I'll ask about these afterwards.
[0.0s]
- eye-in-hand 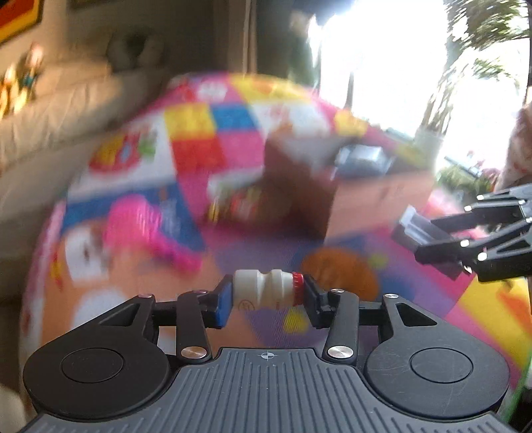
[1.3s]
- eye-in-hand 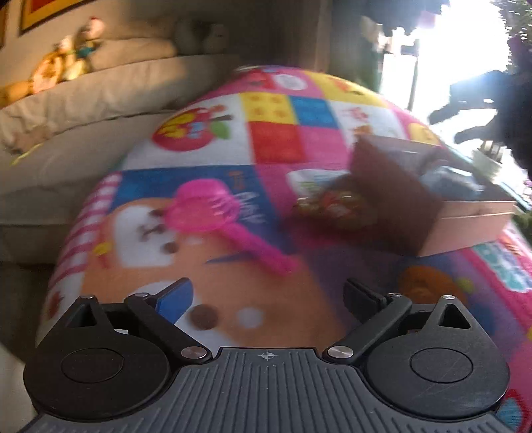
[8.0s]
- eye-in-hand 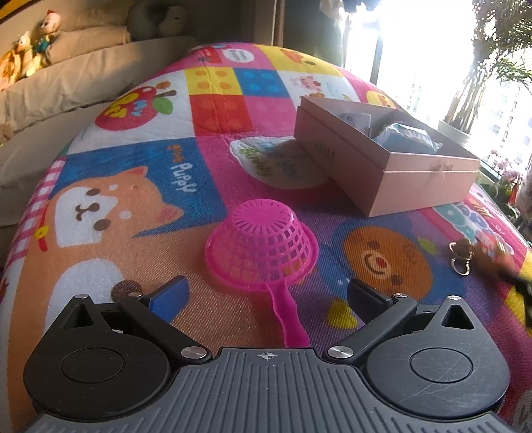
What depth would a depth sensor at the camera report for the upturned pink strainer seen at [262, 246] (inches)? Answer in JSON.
{"estimate_in": 6.0}
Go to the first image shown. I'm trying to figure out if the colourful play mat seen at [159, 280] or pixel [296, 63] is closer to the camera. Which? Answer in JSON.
{"estimate": "colourful play mat seen at [159, 280]"}
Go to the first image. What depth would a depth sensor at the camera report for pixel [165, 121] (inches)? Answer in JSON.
{"estimate_in": 17.5}
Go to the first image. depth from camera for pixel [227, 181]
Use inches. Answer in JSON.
{"estimate_in": 15.5}
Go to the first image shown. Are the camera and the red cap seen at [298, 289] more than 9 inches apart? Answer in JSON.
{"estimate": false}
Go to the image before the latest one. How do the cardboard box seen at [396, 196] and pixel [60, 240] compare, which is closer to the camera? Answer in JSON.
{"estimate": "cardboard box seen at [396, 196]"}
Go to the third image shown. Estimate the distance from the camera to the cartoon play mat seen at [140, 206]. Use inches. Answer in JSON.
{"estimate_in": 8.3}
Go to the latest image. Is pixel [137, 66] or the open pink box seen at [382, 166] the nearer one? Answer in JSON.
{"estimate": "open pink box seen at [382, 166]"}
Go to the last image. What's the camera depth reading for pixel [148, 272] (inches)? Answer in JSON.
{"estimate_in": 6.2}
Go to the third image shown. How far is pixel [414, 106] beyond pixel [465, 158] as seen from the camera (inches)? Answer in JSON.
{"estimate_in": 69.7}
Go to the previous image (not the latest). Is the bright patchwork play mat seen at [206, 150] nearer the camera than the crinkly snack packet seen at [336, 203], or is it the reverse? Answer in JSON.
{"estimate": "crinkly snack packet"}
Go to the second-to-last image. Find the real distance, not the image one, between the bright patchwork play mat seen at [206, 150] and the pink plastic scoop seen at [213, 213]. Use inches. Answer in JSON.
{"estimate_in": 6.3}
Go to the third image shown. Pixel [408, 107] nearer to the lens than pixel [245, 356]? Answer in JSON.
{"estimate": false}
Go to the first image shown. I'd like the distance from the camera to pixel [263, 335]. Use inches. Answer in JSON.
{"estimate_in": 7.2}
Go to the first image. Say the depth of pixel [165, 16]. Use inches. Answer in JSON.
{"estimate_in": 36.5}
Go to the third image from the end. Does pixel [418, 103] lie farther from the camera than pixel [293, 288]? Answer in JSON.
{"estimate": true}
